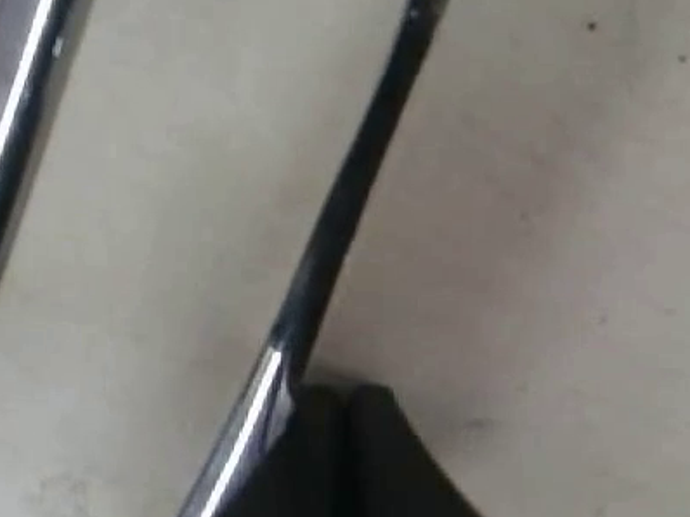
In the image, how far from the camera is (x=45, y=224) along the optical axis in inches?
4.52

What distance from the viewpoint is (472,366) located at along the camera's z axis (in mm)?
123

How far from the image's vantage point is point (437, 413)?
0.411 feet

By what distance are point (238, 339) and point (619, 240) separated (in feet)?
0.178

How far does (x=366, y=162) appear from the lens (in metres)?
0.113

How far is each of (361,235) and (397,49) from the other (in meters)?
0.025

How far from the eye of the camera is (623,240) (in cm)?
11.7

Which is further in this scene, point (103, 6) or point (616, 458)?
point (616, 458)

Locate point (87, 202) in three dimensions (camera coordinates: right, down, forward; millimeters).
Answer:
(-35, -8, 114)

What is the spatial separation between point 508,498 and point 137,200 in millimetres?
70

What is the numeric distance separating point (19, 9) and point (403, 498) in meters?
0.074

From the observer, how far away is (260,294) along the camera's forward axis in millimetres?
118

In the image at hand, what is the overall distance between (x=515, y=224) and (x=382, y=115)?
0.024 meters

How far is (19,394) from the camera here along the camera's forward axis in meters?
0.123

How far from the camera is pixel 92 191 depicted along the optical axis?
113mm

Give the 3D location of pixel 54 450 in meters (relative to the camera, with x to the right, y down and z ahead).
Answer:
(-0.043, 0.028, 0.126)

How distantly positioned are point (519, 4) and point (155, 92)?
47 millimetres

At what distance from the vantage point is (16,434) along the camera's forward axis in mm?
125

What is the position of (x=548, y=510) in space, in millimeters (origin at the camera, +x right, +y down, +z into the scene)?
(31, 38, 131)
